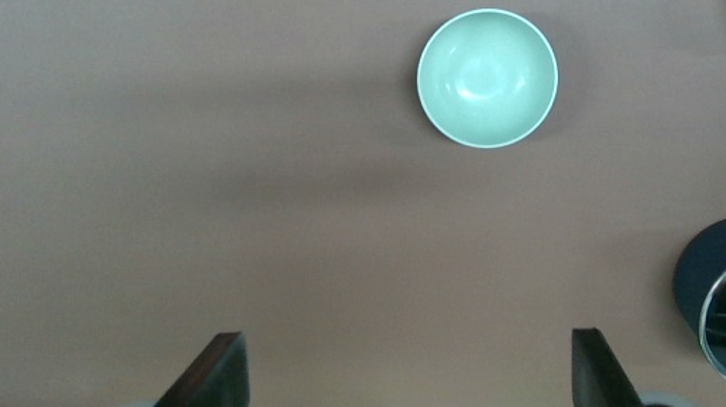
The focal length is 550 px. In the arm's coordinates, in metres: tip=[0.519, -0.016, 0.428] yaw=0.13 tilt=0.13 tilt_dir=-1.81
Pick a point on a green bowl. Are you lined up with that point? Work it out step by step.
Green bowl: at (487, 76)
Where the gripper would land: (452, 98)
Gap right in the picture ≈ 0.036 m
Gap up in the picture ≈ 0.022 m
Picture right, in the arm's axes = (cos(yaw), sin(yaw)) = (cos(0.13), sin(0.13)) = (0.992, 0.130)
Picture up, in the arm's axes = (-sin(yaw), cos(yaw)) = (-0.130, 0.992)
Move = gap right * picture right + gap up * picture up = 0.036 * (0.992, 0.130) + 0.022 * (-0.130, 0.992) = (0.033, 0.027) m
New position = tip + move = (0.519, -0.016) + (0.033, 0.027) = (0.552, 0.011) m
Length of the move = sqrt(0.033^2 + 0.027^2) = 0.043 m
Lined up (within 0.02 m)? 0.043 >= 0.02, so no
